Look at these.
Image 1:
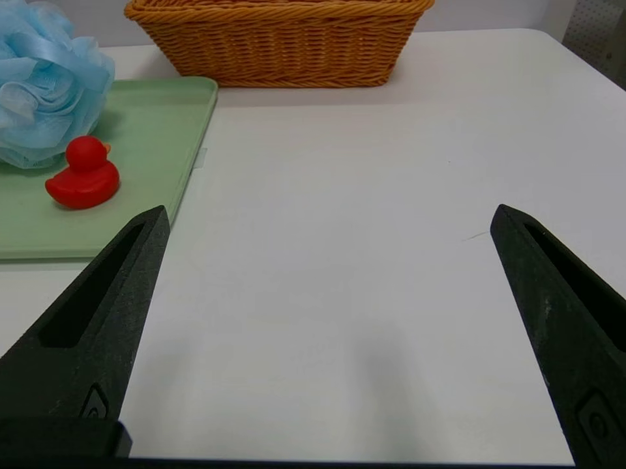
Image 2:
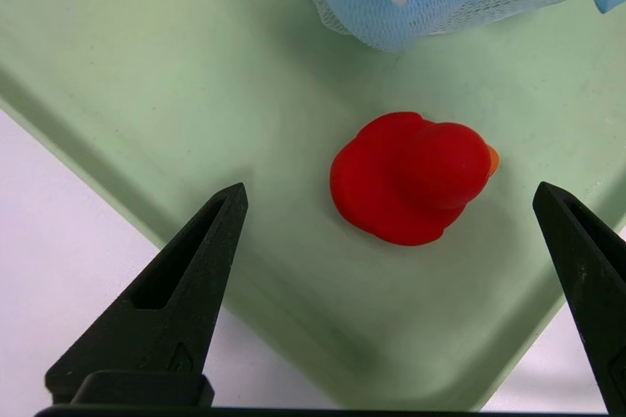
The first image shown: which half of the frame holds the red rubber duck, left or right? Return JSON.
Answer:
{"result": "left"}
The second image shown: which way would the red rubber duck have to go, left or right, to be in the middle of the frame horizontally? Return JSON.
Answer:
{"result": "left"}
